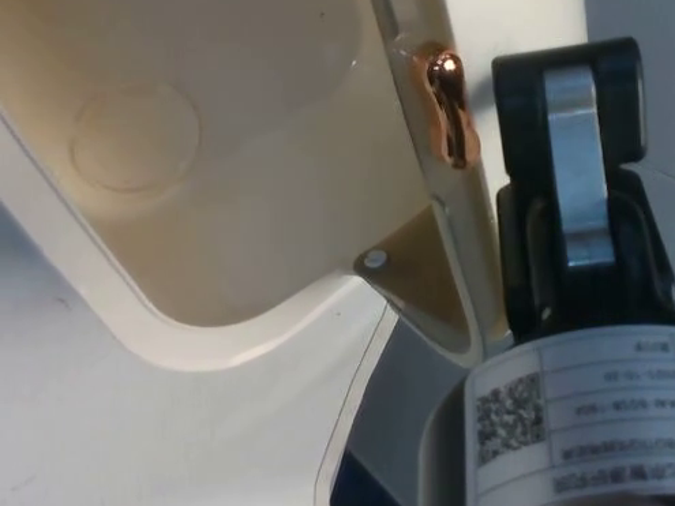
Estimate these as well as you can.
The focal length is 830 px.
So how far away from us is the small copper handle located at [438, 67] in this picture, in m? approx. 0.244 m
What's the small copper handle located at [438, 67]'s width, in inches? approx. 0.5 in
